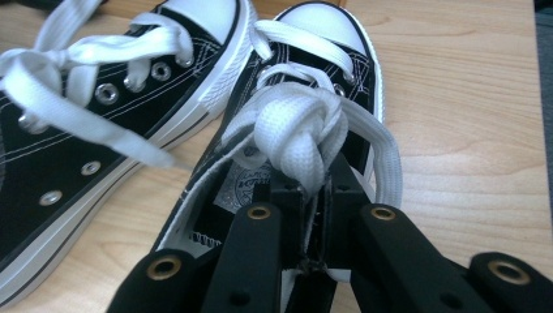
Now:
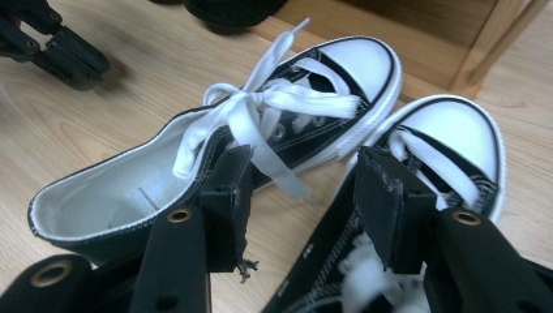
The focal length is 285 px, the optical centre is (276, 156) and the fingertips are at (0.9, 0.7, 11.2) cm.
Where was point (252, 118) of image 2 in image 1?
[38, 74]
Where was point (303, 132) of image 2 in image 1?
[145, 90]
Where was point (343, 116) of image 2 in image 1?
[166, 52]
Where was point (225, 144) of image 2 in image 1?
[16, 116]
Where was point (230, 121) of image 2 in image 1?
[6, 87]
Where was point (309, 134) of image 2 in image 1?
[155, 92]
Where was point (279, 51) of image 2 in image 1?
[84, 2]
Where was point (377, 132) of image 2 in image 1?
[239, 73]
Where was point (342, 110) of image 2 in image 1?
[162, 44]
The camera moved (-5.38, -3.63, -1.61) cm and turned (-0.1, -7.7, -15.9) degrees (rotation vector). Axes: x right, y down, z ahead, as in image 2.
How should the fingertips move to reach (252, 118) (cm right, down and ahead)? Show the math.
Same point in image 1: (38, 74)
Lens distortion: small
With the camera's turn undone = (38, 74) rotated by (0.1, 7.7, 15.9) degrees = (124, 29)
Shift in x = 124 - 252 = -128 px
Pixels from centre = 124 - 276 = -152 px
Depth = (focal length · move right - pixels from centre · move ahead) / shift = (285 · (-5.38) - (-152) · (-1.61)) / (-128) = (-1533.3 - 244.72) / (-128) = -1778.02 / (-128) = 13.9 cm
Right of the camera = (x - centre x) · depth / focal length = (252 - 276) · 13.9 / 285 = -1.2 cm
Down from the camera = (y - centre y) · depth / focal length = (118 - 156) · 13.9 / 285 = -1.9 cm
Offset = (right, down, depth) - fingertips = (-1.2, -1.9, 13.9) - (0.9, 0.7, 11.2) = (-2.1, -2.6, 2.7) cm
Between the fingers? no
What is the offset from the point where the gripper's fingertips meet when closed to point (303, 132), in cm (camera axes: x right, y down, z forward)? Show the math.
Same point in image 1: (145, 90)
Lens distortion: small
With the camera's turn undone = (145, 90) rotated by (0.1, 7.7, 15.9) degrees = (210, 66)
Shift in x = 210 - 303 = -93 px
Pixels from centre = 210 - 276 = -66 px
Depth = (focal length · move right - pixels from centre · move ahead) / shift = (285 · (-5.38) - (-66) · (-1.61)) / (-93) = (-1533.3 - 106.26) / (-93) = -1639.56 / (-93) = 17.6 cm
Right of the camera = (x - centre x) · depth / focal length = (303 - 276) · 17.6 / 285 = 1.7 cm
Down from the camera = (y - centre y) · depth / focal length = (132 - 156) · 17.6 / 285 = -1.5 cm
Offset = (right, down, depth) - fingertips = (1.7, -1.5, 17.6) - (0.9, 0.7, 11.2) = (0.8, -2.2, 6.4) cm
Between the fingers? no
